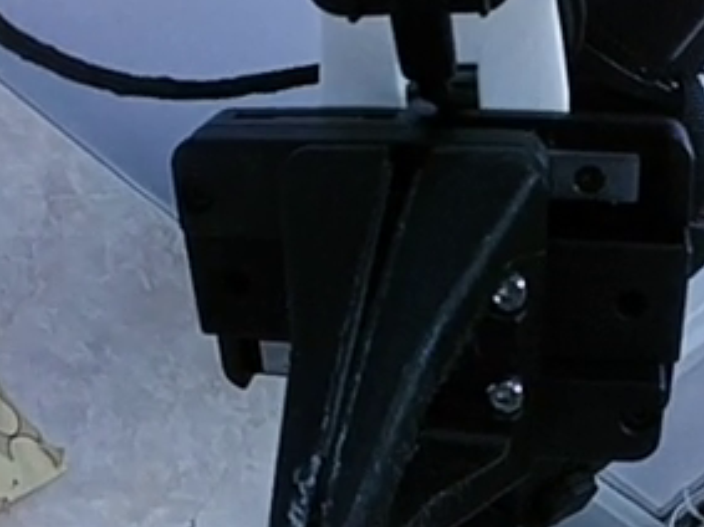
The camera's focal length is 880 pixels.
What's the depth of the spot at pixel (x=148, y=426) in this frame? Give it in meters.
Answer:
about 0.489 m
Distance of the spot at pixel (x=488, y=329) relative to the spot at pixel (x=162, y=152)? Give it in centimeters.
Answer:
about 57.8 cm
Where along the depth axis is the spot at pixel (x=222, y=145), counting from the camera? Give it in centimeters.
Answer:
about 15.9 cm
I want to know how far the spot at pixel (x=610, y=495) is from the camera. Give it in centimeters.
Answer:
about 73.3 cm
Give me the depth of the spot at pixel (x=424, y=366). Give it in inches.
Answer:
about 4.6 in
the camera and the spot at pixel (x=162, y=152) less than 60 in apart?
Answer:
yes
